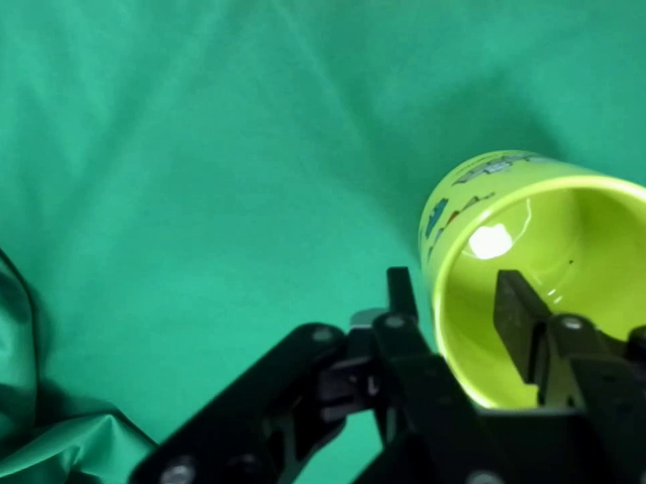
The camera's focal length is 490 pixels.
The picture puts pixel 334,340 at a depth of 11.7 cm.
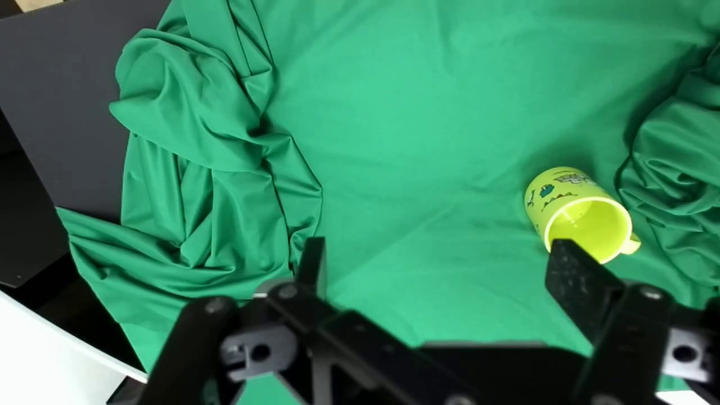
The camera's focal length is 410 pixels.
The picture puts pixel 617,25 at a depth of 43.4 cm.
